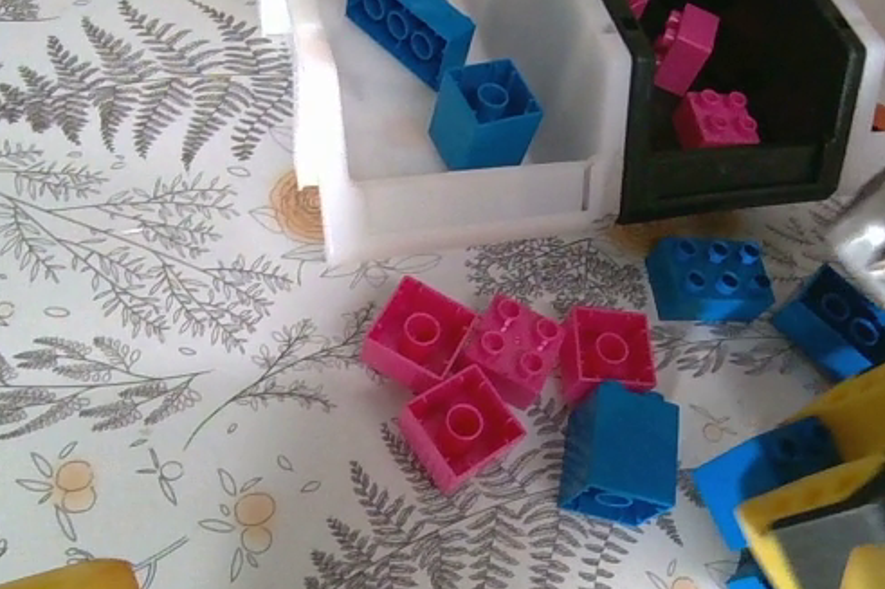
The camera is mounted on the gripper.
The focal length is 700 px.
If the image were wrongly displayed as its mirror image, which way would one look from the magenta brick located at (684, 44) to find the pink brick located at (411, 344), right or left?
1. right
2. left
1

Suppose a straight sweep across the picture passes the magenta brick located at (684, 44) and then the pink lego located at (460, 425). Does it end on the right or left side?
1. right
2. left
2

Using the usual image convention with the origin at the top-left corner, which has a greater row index: the pink brick located at (411, 344) or the magenta brick located at (684, 44)?
1. the magenta brick
2. the pink brick
2

A horizontal line sweeps up the photo from the bottom edge. Which of the pink brick located at (411, 344) or the magenta brick located at (684, 44) does it touch first?
1. the magenta brick
2. the pink brick
2

